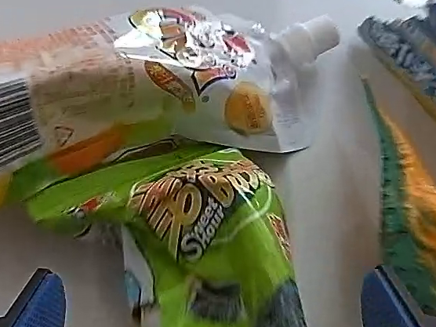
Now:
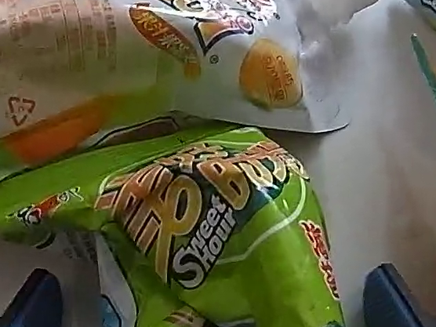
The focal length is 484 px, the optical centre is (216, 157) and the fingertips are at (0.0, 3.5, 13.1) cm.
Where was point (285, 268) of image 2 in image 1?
[257, 244]
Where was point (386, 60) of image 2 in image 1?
[344, 93]
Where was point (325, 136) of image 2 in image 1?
[290, 154]
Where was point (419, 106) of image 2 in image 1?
[368, 131]
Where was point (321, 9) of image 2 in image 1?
[291, 52]
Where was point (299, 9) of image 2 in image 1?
[273, 52]
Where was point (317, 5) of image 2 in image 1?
[288, 48]
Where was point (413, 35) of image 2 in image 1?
[364, 76]
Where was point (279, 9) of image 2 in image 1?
[257, 55]
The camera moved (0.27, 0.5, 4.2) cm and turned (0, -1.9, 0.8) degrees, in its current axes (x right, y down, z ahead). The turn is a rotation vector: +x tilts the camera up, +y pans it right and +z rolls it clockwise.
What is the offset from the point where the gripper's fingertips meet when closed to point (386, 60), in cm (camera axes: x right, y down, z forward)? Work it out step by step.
Same point in image 1: (344, 93)
Lens distortion: too large to triangulate
Estimated depth ≈ 15.8 cm
Right of the camera ≈ 5.9 cm
Down from the camera ≈ -3.4 cm
Offset = (right, down, depth) - fingertips = (5.9, -3.4, 15.8) - (0.0, 3.5, 13.1) = (5.9, -6.9, 2.7) cm
Between the fingers? no
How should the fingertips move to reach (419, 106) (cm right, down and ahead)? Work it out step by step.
Same point in image 1: (368, 131)
Lens distortion: too large to triangulate
Estimated depth ≈ 14.9 cm
Right of the camera ≈ 6.7 cm
Down from the camera ≈ -1.7 cm
Offset = (right, down, depth) - fingertips = (6.7, -1.7, 14.9) - (0.0, 3.5, 13.1) = (6.7, -5.2, 1.8) cm
Between the fingers? no
